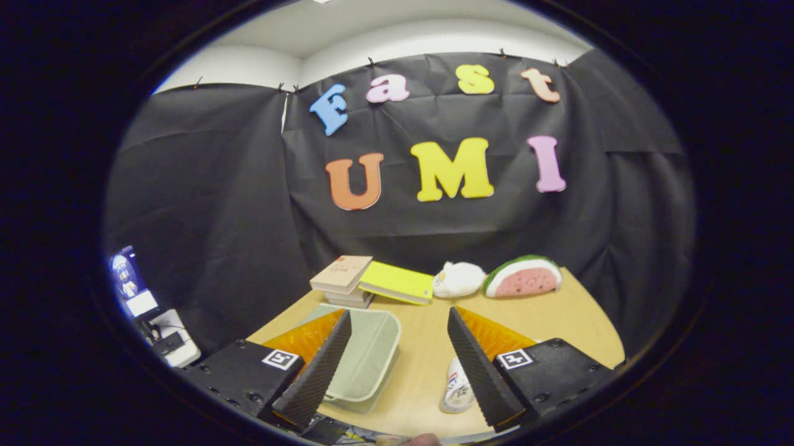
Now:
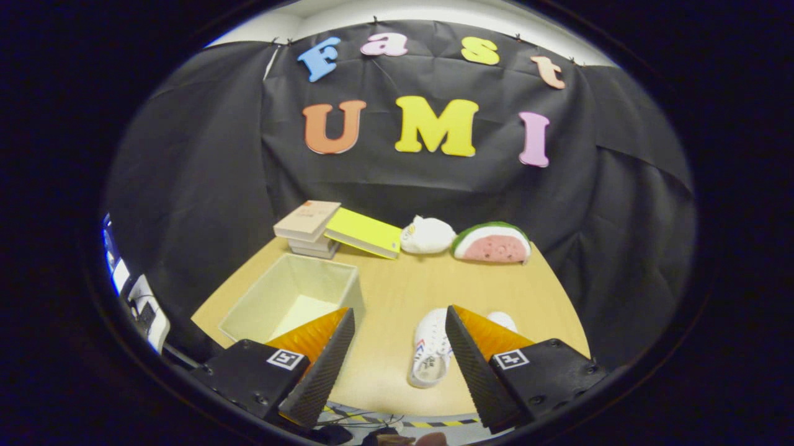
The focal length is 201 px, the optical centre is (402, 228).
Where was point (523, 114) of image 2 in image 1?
[530, 140]
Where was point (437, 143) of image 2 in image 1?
[456, 187]
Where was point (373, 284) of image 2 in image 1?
[408, 329]
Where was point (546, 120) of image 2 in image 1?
[553, 140]
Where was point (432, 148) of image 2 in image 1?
[452, 194]
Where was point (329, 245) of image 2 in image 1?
[363, 296]
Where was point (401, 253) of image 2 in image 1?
[434, 298]
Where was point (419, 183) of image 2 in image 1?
[446, 229]
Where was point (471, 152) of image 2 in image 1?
[490, 191]
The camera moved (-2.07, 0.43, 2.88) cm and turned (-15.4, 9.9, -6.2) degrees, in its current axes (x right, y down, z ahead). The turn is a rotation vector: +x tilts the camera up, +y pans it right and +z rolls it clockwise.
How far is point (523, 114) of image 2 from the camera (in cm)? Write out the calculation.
Match in image 1: (530, 140)
Lens distortion: too large to triangulate
Estimated depth ~ 64.6 cm
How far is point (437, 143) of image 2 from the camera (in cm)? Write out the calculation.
Match in image 1: (456, 187)
Lens distortion: too large to triangulate
Estimated depth ~ 78.4 cm
